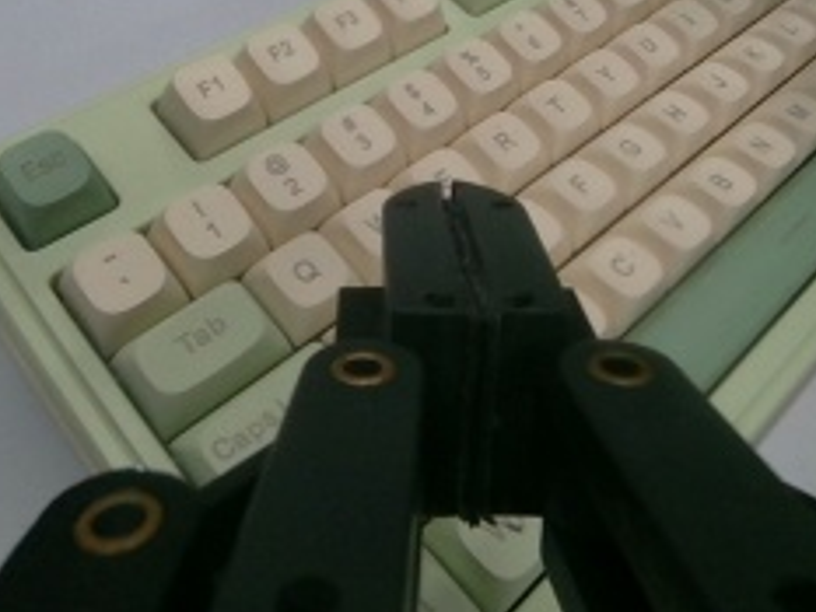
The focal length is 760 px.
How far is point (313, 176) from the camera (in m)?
0.15
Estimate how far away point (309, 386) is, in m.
0.07
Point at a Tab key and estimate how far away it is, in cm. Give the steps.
Location: (201, 344)
Edge pixels: (138, 400), (264, 312)
Apparent span = √((264 - 138)² + (400 - 312)²) = 154 px
Physical span ≈ 2.6 cm
Depth = focal length · physical span / apparent span = 760 · 2.6 / 154 = 12.8 cm
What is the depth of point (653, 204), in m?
0.17
